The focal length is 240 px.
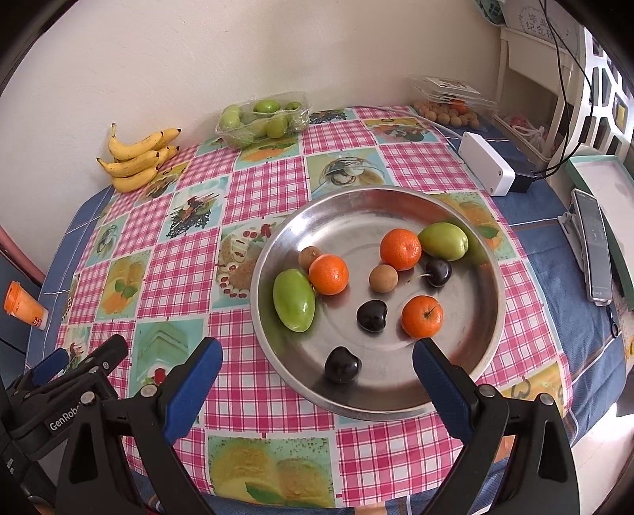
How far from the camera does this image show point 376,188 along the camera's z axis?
0.826ft

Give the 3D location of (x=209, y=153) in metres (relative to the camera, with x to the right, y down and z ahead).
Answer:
(-0.224, -0.251, 0.435)

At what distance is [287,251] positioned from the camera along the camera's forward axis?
0.246m

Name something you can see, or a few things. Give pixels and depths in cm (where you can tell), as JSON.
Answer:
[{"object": "steel bowl", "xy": [357, 198], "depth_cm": 25.9}, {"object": "white box", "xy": [486, 168], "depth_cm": 26.2}, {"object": "phone", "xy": [594, 246]}, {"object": "stemmed cherry", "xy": [438, 272], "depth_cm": 20.4}]

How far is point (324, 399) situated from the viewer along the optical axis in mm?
154

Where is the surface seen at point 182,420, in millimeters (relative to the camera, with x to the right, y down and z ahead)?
(-46, 51, 63)

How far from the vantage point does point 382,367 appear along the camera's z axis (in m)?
0.189

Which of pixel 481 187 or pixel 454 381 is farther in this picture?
pixel 481 187

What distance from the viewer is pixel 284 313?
201 mm

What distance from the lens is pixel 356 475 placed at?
140mm

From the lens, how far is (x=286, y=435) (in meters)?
0.168

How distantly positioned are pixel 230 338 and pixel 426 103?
57.6cm

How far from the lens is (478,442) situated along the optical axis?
0.140 ft

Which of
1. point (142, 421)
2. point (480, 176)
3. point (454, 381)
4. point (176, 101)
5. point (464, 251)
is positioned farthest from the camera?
point (176, 101)

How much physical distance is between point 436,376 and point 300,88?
1.824 feet

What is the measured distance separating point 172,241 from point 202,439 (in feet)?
0.876

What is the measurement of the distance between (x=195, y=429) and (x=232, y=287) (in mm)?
157
